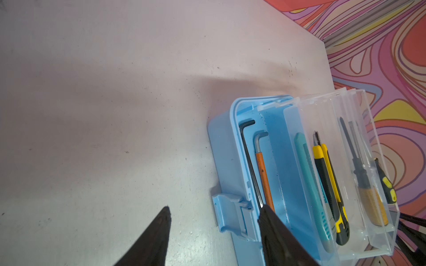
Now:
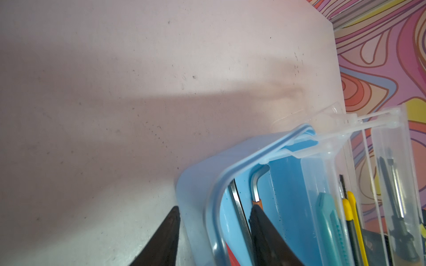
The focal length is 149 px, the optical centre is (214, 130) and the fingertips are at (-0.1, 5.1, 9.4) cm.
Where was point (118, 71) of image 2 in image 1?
[180, 59]
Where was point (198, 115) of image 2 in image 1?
[220, 89]
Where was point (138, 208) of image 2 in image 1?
[188, 132]
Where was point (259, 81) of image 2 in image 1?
[260, 76]
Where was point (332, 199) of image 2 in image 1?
[305, 137]
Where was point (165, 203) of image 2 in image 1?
[202, 135]
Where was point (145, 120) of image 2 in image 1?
[192, 86]
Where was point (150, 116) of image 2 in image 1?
[194, 85]
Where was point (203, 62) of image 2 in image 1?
[223, 60]
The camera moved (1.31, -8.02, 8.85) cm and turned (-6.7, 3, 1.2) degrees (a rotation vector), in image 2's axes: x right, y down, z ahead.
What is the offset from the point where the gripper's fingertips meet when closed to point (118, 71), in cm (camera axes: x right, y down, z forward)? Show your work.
Match in image 1: (180, 59)
Lens distortion: small
Without the rotation = (180, 59) rotated by (6.7, -3, -1.2) degrees = (167, 36)
Disparity in x = 167 − 118 = 49 px
Pixels from centre = 167 − 214 = -47 px
Depth = (focal length × move right − pixels from centre × move ahead) / disparity = (149 × 1.31 − (-47) × 8.85) / 49 = (195.19 − (-415.95)) / 49 = 611.14 / 49 = 12.5 cm
Right of the camera ≈ -8.1 cm
Down from the camera ≈ -4.7 cm
From the fingertips = (right, down, depth) − fingertips = (-8.1, -4.7, 12.5) − (-0.1, 5.1, 9.4) = (-8.0, -9.8, 3.1) cm
Would closing now pinch that exact spot? no
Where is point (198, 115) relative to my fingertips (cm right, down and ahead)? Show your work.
Match in image 1: (220, 89)
Lens distortion: small, but non-square pixels can throw off triangulation
Depth ≈ 16.0 cm
Right of the camera = (x − centre x) × depth / focal length = (198 − 214) × 16.0 / 149 = -1.7 cm
Down from the camera = (y − centre y) × depth / focal length = (115 − 130) × 16.0 / 149 = -1.6 cm
From the fingertips = (right, down, depth) − fingertips = (-1.7, -1.6, 16.0) − (-0.1, 5.1, 9.4) = (-1.6, -6.7, 6.6) cm
Would closing now pinch that exact spot? no
